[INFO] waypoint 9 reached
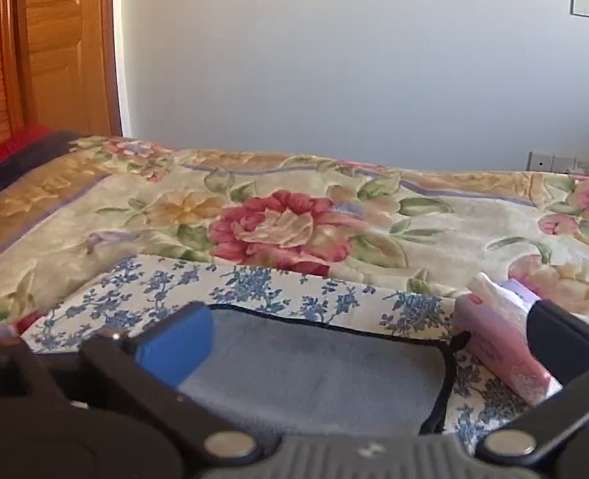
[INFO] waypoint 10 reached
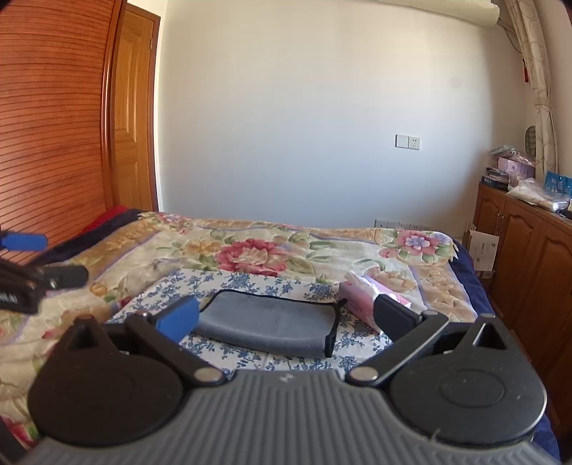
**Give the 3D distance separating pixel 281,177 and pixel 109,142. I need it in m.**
1.17

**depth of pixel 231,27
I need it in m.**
1.50

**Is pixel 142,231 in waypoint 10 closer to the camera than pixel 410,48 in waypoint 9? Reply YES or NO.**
YES

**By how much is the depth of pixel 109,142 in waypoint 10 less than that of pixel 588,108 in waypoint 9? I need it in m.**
0.46

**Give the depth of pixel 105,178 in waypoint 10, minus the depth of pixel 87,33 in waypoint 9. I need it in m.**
-0.77

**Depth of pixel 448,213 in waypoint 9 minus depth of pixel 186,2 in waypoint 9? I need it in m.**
-0.92

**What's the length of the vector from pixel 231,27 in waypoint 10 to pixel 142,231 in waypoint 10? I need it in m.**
1.63

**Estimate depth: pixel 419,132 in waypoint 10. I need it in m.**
1.51

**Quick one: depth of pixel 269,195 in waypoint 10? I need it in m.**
1.90

